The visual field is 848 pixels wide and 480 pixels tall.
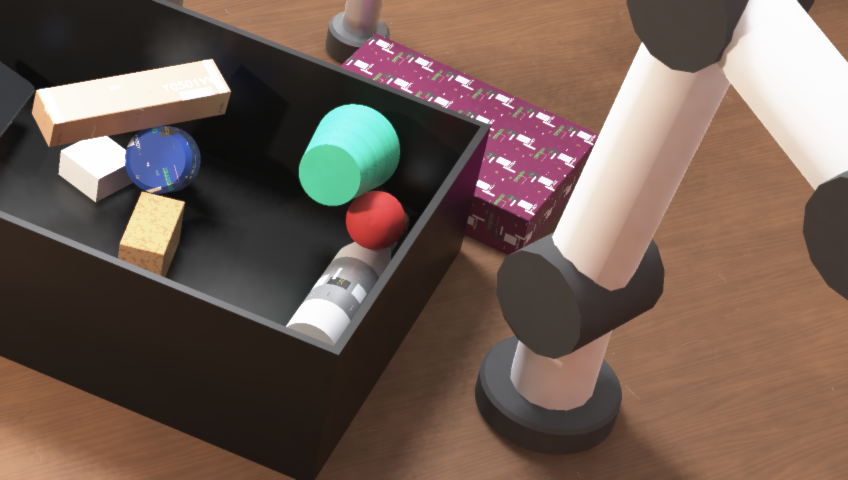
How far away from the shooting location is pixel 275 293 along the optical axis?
7.989 ft

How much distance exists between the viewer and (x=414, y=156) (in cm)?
248.5

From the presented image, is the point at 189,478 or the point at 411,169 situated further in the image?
the point at 411,169

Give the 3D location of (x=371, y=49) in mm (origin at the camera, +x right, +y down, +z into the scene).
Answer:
(-59, -215, 2697)

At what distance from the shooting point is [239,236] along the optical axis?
249.3 centimetres

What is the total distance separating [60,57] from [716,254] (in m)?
0.745

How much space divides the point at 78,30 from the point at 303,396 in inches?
23.10

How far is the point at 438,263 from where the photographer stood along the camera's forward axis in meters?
2.446

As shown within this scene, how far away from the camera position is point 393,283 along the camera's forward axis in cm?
225.5

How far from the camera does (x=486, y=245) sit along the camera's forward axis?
2558 mm

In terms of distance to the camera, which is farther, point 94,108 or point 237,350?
point 94,108

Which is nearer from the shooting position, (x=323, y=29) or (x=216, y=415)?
(x=216, y=415)

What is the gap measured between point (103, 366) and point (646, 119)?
1.879 feet

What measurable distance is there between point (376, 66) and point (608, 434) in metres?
0.551

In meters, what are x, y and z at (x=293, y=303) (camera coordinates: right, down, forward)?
(-0.133, 0.064, 2.428)

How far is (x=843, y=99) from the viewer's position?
190.2 centimetres

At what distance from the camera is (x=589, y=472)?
2.322 metres
